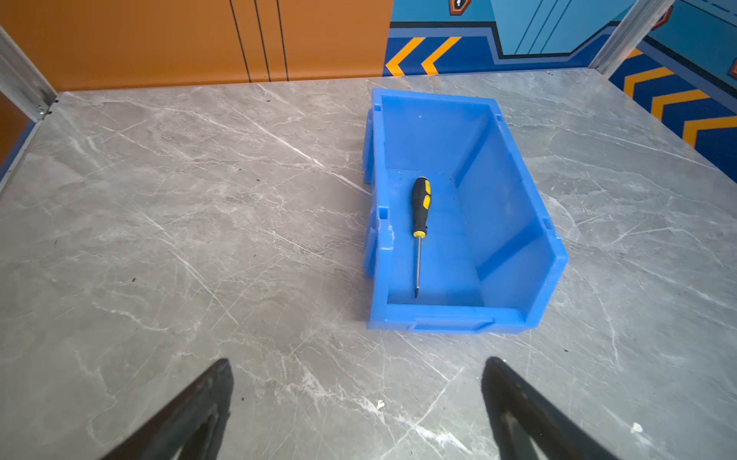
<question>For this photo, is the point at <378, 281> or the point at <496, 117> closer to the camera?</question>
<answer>the point at <378, 281></answer>
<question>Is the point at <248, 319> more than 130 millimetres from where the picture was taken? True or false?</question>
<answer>true</answer>
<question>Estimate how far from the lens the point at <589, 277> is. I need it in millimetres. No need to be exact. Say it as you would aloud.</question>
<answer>three hundred twenty-eight millimetres</answer>
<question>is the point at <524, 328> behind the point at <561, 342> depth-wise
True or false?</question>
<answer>false</answer>
